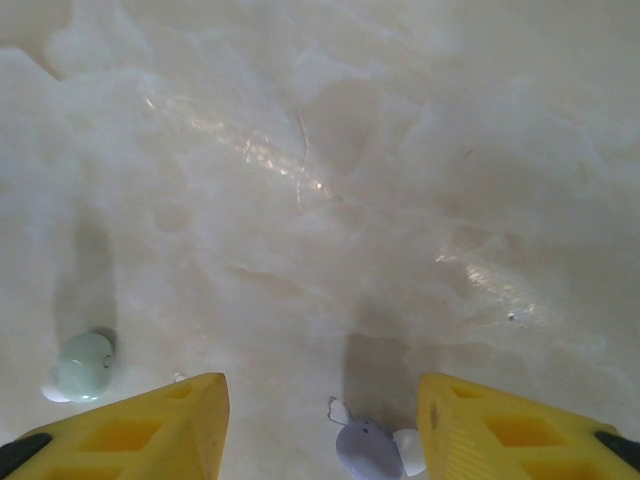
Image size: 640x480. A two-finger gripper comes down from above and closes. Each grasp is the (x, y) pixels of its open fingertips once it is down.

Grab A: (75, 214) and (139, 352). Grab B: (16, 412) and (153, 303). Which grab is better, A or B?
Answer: B

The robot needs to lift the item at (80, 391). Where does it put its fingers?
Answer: [[60, 296], [115, 428]]

